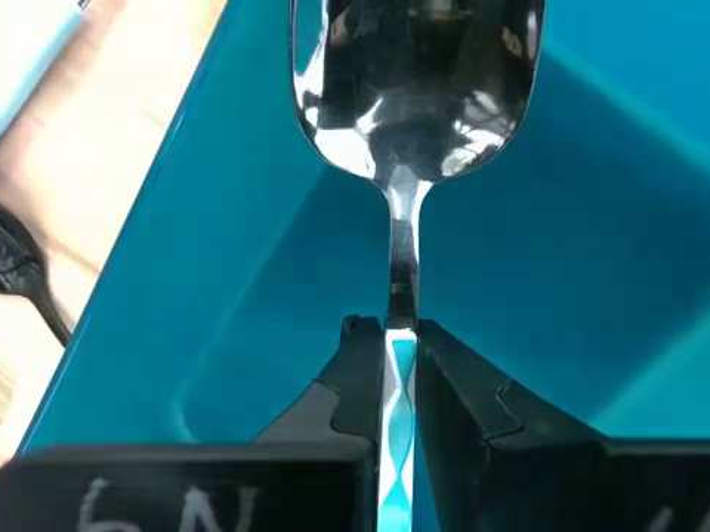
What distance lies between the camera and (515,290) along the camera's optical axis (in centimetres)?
13.2

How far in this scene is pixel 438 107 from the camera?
8.6 centimetres

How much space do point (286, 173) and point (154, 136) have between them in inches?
1.77

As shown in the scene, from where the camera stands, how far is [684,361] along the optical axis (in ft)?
0.403

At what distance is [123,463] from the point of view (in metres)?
0.035

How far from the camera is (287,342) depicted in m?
0.152

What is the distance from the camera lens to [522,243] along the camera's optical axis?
129 millimetres

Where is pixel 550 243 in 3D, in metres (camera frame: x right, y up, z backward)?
(0.052, 0.006, -0.127)

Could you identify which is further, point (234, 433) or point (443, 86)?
point (234, 433)

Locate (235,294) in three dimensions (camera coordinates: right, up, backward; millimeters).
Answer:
(-37, -9, -151)

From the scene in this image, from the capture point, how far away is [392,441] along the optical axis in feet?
0.317

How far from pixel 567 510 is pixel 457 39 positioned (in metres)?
0.073

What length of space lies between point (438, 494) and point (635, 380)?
0.253ft

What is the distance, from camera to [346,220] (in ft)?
0.454

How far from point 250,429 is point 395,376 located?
85 millimetres

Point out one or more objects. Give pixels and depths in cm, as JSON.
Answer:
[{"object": "light blue handle", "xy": [398, 421], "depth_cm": 9.7}, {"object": "open blue tray", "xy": [660, 296], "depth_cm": 12.2}]

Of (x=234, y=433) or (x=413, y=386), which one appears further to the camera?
(x=234, y=433)

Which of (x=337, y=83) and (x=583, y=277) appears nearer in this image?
(x=337, y=83)
